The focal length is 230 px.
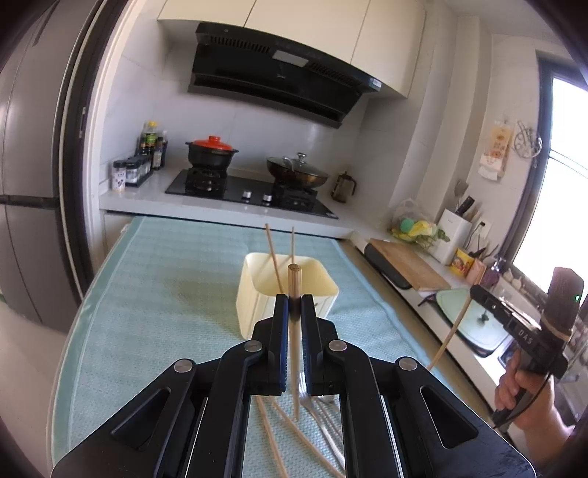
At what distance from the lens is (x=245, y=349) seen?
0.07m

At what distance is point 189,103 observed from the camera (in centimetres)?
97.0

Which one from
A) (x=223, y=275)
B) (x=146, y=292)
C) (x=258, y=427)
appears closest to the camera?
(x=258, y=427)

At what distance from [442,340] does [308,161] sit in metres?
1.20

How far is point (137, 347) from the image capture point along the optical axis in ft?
0.96

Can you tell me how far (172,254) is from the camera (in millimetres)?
550

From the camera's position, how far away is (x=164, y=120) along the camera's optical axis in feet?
3.16

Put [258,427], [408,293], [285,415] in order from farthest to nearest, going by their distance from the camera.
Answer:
[408,293]
[285,415]
[258,427]

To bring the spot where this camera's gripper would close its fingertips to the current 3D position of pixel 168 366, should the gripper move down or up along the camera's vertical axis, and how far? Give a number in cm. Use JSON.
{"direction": "down", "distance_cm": 16.5}

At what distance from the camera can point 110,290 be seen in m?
0.36

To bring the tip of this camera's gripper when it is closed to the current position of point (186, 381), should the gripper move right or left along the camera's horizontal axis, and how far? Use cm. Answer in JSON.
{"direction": "left", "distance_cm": 3.1}

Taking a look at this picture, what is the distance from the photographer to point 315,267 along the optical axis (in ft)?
1.55

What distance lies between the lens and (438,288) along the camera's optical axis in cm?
64.2

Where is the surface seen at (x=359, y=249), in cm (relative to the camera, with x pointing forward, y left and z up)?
(94.1, -28.7, -2.7)

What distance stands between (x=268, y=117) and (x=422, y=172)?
0.91m

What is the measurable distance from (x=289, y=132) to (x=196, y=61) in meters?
0.68

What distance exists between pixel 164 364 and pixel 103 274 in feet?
0.92

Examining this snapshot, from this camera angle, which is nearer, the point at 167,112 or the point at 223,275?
the point at 223,275

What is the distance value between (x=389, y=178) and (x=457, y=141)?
0.44 m

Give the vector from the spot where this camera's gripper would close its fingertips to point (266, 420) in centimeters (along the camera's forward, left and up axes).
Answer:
(13.0, 3.8, -22.6)

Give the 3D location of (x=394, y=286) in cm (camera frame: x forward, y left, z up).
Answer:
(70.0, -34.3, -14.3)

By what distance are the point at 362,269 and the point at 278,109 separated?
920mm

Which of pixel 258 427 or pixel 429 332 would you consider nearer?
pixel 258 427

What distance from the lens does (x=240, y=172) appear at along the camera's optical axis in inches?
49.31

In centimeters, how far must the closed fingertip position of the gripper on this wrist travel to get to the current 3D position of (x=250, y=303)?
25.1

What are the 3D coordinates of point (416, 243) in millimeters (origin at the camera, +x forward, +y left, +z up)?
(1022, -622, 0)
